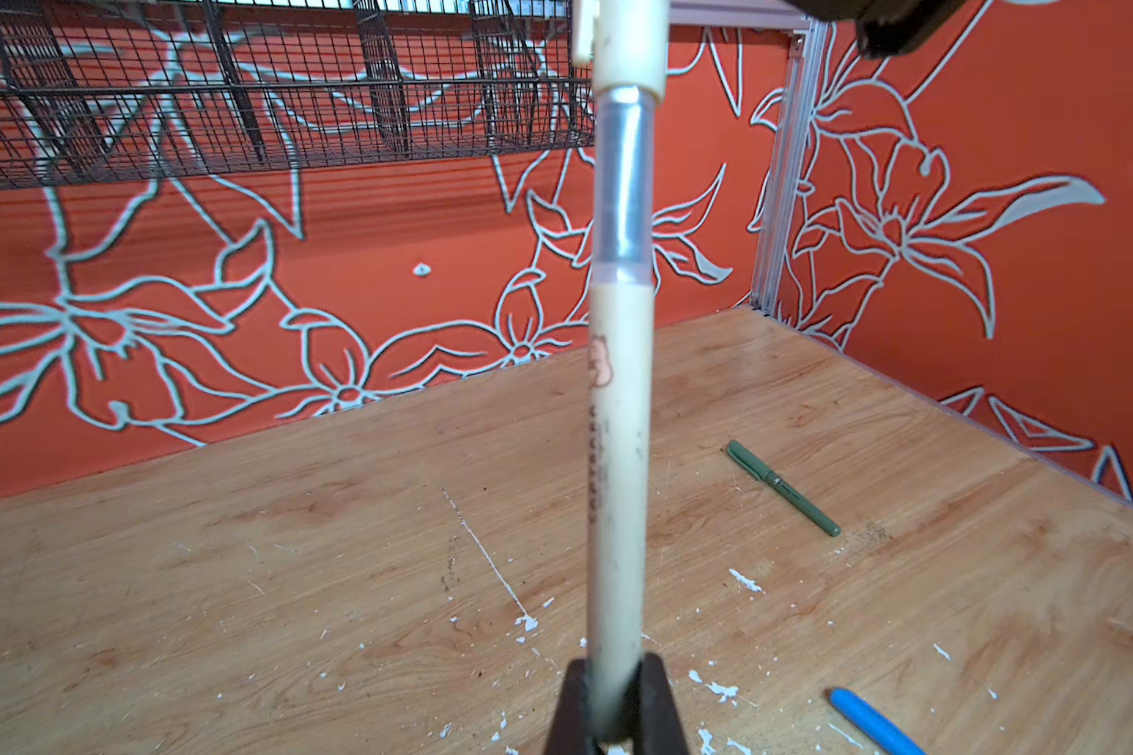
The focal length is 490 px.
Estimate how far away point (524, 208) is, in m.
0.637
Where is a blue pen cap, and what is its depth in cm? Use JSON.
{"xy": [851, 704], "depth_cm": 31.3}
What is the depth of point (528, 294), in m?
0.692
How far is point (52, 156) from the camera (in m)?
0.402
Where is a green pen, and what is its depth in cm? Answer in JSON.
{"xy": [743, 457], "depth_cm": 51.5}
